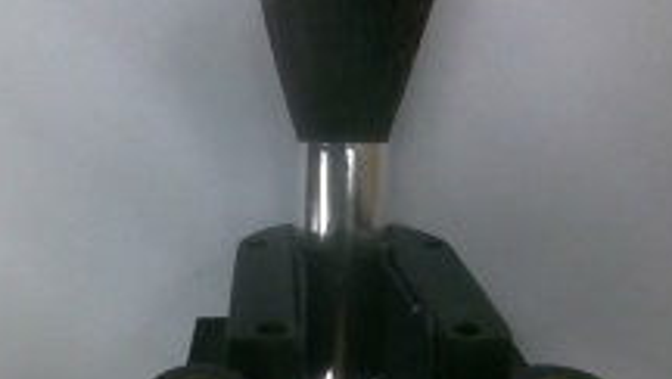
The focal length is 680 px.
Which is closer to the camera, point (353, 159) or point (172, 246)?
point (353, 159)

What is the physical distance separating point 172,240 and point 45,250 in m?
0.023

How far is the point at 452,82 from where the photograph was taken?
0.344ft

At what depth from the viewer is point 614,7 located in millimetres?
102

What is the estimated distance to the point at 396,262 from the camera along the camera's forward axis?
0.085 m

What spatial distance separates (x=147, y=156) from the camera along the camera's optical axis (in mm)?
109

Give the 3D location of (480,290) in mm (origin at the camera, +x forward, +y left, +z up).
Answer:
(80, -17, -12)

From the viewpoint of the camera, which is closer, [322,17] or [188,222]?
[322,17]

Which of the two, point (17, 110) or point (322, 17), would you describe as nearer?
point (322, 17)

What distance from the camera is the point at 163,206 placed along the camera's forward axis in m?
0.110

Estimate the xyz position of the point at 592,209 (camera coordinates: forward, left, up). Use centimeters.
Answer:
(10.6, -3.9, -0.3)

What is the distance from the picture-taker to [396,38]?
0.270 feet

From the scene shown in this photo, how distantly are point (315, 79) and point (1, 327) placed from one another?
2.96 inches

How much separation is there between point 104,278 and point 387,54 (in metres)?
0.062

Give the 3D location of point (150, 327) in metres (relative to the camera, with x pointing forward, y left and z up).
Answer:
(0.112, 0.032, -0.024)

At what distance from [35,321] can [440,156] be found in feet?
0.245

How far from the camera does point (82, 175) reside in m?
0.110

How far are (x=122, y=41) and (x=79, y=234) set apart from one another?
3.3cm

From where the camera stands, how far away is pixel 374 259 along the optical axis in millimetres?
88

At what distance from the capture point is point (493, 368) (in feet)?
0.235
